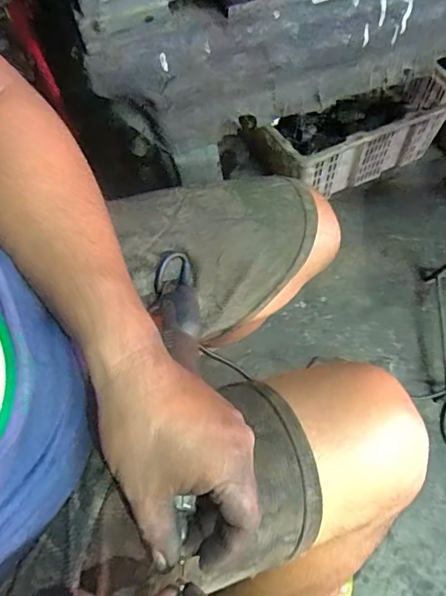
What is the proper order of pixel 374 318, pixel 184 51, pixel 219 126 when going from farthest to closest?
pixel 374 318 > pixel 219 126 > pixel 184 51

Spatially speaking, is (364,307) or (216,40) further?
(364,307)

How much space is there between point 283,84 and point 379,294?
0.530m

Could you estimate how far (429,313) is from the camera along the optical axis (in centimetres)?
96.7

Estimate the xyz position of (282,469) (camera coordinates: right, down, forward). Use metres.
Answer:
(0.046, 0.130, 0.372)

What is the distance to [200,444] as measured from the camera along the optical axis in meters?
0.300

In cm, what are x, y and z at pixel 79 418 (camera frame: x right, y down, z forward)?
(-10.6, 8.9, 37.6)

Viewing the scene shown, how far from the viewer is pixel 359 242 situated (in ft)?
3.407

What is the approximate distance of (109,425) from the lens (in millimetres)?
312

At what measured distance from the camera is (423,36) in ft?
1.982

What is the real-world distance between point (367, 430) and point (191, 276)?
0.218 metres

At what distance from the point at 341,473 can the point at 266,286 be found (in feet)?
0.660

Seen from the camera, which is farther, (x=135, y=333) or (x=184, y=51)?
(x=184, y=51)

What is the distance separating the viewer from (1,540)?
325 mm

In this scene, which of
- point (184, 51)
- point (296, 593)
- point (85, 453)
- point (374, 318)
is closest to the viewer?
point (85, 453)

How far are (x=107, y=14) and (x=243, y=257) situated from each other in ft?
0.957

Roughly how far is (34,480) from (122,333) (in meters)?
0.111

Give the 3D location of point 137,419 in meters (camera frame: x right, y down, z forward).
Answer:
(-0.051, 0.074, 0.304)

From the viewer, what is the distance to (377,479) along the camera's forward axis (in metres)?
0.384

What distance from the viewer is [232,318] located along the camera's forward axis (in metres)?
0.530

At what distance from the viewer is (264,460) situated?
37.8cm

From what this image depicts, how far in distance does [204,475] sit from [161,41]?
0.445 metres

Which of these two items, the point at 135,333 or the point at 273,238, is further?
the point at 273,238
